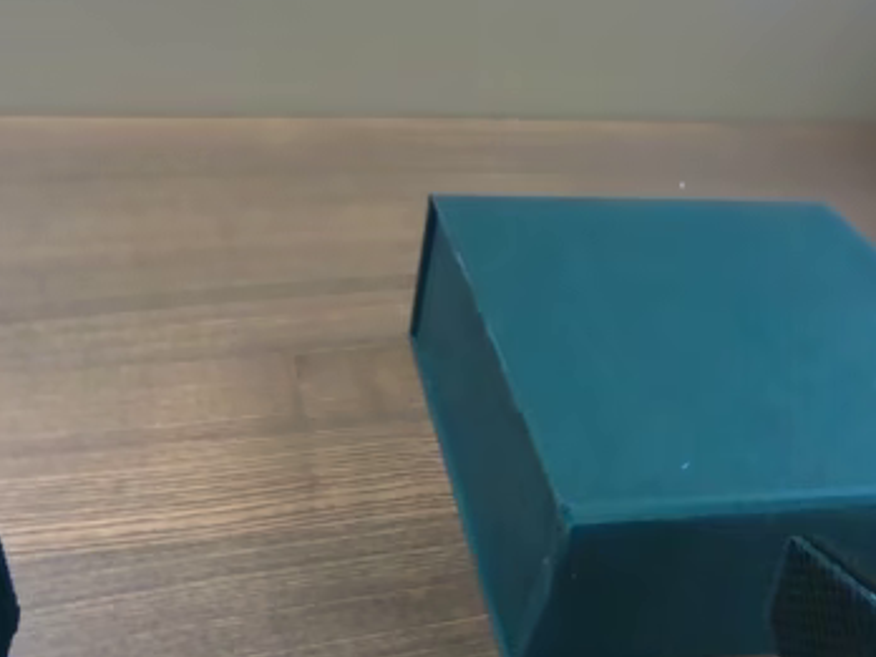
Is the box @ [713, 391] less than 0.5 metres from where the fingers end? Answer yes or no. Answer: yes
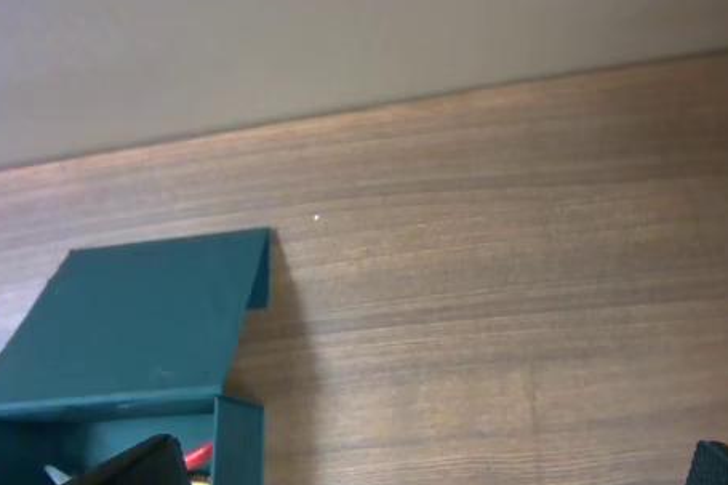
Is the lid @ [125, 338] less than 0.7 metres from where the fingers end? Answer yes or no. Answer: yes
